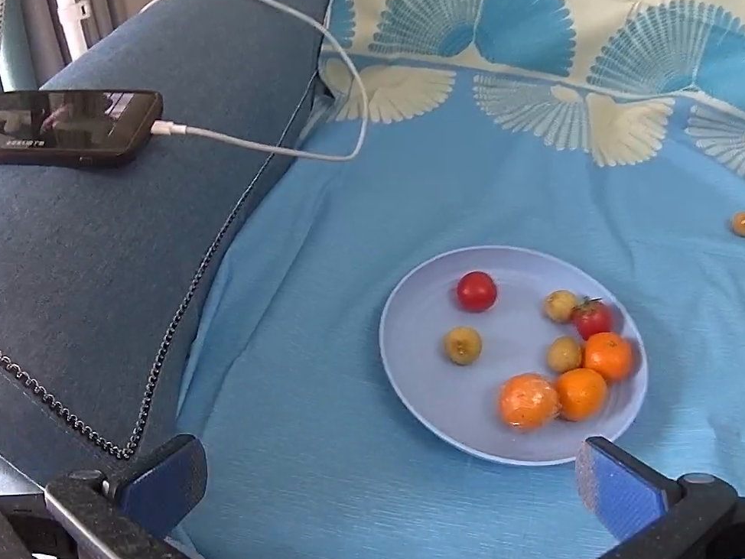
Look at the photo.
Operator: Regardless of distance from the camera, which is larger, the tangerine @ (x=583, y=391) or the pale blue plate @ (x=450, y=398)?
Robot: the pale blue plate
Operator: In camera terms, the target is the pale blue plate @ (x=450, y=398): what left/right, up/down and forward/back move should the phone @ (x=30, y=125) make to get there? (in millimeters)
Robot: right: 279 mm, then down: 182 mm, then forward: 76 mm
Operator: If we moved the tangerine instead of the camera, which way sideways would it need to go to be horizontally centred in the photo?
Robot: left
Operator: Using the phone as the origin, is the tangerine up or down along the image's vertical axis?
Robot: down
